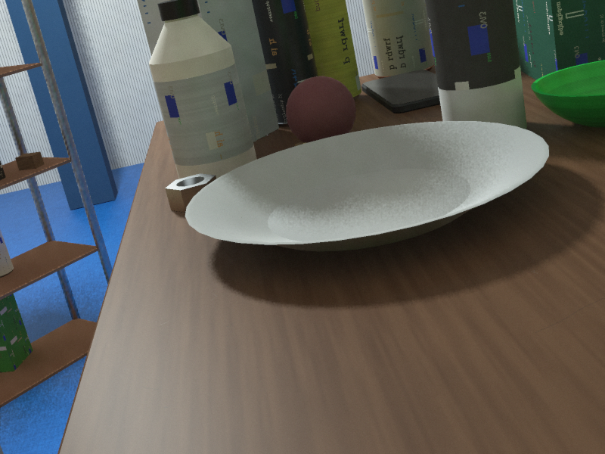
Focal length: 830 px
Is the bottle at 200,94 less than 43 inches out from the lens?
yep
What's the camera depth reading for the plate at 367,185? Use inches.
Seen from the camera, the plate at 367,185 lies at a depth of 21.2 inches.
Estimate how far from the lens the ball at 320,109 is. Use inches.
From the look of it, the ball at 320,109 is 25.2 inches from the camera.
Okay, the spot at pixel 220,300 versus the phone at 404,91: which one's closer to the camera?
Looking at the spot at pixel 220,300 and the phone at 404,91, the camera sits closer to the spot at pixel 220,300.
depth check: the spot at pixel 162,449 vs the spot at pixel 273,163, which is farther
In terms of distance to the camera, between the spot at pixel 162,449 and the spot at pixel 273,163 the larger belongs to the spot at pixel 273,163.
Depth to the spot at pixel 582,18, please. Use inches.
The spot at pixel 582,18 sits 25.9 inches from the camera.
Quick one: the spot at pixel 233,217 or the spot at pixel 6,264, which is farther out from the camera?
Between the spot at pixel 6,264 and the spot at pixel 233,217, the one lying at greater depth is the spot at pixel 6,264.
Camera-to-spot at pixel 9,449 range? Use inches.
Measured from the camera, the spot at pixel 9,449 is 61.3 inches away.
